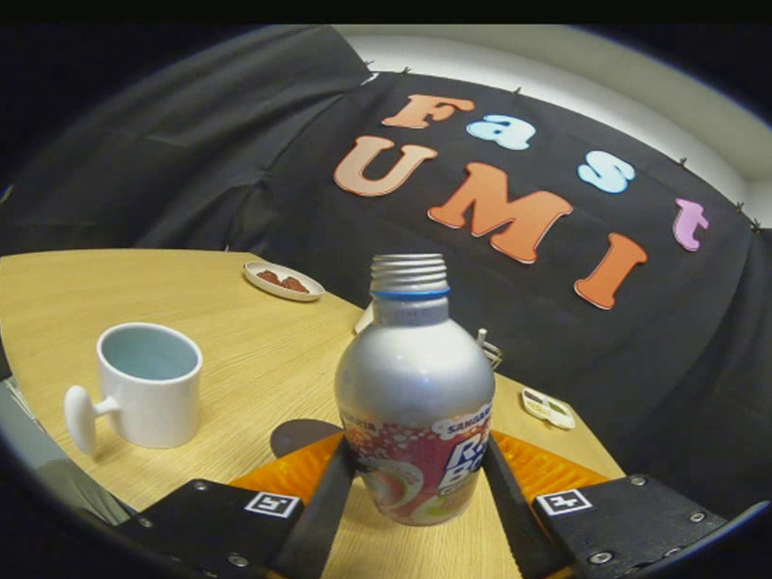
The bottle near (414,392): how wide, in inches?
2.4
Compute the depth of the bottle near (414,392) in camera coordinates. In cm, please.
10.1
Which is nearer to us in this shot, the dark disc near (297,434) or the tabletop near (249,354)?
dark disc
